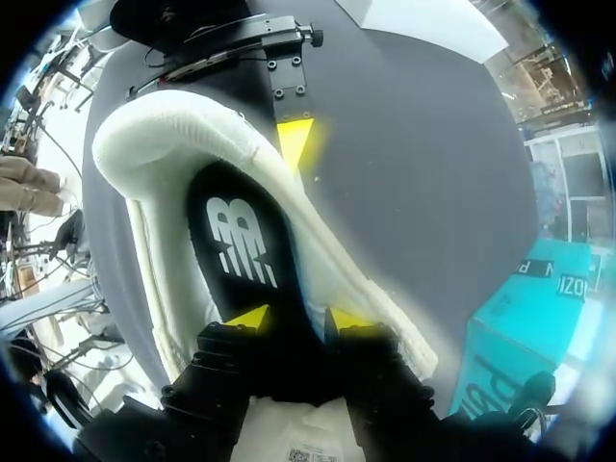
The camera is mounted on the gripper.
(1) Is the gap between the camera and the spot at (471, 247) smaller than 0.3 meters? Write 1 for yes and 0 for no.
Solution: 1
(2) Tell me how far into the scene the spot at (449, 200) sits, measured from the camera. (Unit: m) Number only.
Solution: 0.161
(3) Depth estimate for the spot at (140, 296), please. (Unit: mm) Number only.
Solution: 145
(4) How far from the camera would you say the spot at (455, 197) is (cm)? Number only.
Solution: 16.1
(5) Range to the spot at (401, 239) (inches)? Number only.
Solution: 6.2
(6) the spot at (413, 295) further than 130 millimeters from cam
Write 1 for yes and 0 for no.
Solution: 1
